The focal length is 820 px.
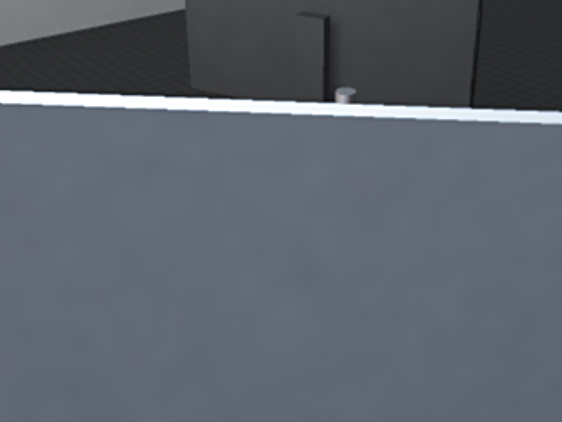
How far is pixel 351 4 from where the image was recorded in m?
1.39

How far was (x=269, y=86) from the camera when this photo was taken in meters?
1.55

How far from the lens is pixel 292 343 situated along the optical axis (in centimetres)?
74.4

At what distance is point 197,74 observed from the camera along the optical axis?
1.63 m

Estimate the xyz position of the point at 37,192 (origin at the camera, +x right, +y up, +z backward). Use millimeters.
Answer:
(-208, 16, -698)

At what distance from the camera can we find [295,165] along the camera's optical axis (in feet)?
2.13

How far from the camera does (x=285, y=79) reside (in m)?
1.53

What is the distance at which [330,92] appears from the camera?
1492 millimetres

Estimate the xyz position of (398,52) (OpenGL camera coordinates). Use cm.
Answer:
(19.9, 26.9, -138.8)

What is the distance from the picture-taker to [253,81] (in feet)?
5.14

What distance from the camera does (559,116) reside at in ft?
2.00

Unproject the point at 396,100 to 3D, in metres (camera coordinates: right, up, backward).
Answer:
(0.202, 0.193, -1.433)
